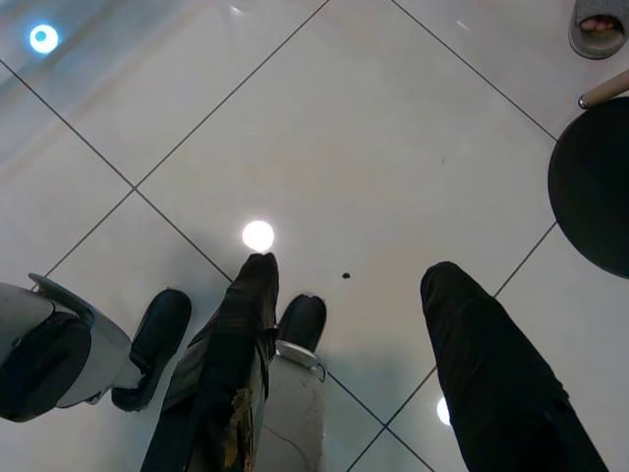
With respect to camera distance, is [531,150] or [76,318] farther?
[531,150]

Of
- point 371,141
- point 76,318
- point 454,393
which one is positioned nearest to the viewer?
point 454,393

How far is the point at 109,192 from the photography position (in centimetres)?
67.9

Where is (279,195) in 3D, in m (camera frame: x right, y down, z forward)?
(-0.059, -0.062, 0.684)

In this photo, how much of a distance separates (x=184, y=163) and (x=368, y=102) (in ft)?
1.11

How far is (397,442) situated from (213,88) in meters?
0.67

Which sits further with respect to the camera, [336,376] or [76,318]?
[336,376]

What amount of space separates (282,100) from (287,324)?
0.39 m

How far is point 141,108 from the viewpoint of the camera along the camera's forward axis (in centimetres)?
69.8

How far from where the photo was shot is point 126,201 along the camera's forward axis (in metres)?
0.68

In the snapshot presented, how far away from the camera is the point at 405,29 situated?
727 millimetres

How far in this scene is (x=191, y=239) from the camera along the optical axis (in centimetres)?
67.1

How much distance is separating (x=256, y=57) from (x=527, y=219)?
556 mm

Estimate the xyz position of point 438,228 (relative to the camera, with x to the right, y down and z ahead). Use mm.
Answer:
(213, -5, 683)

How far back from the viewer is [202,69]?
71.1cm

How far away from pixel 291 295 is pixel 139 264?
0.26m

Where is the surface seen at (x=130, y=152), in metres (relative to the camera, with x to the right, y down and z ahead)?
(-0.317, -0.136, 0.688)

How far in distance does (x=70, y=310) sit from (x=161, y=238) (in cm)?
32.6

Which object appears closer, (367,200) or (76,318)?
(76,318)

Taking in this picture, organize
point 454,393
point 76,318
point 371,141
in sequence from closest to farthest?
point 454,393 → point 76,318 → point 371,141

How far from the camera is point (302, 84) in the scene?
0.71 meters

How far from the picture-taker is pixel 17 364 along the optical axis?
28.7 centimetres

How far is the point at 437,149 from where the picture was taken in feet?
2.30
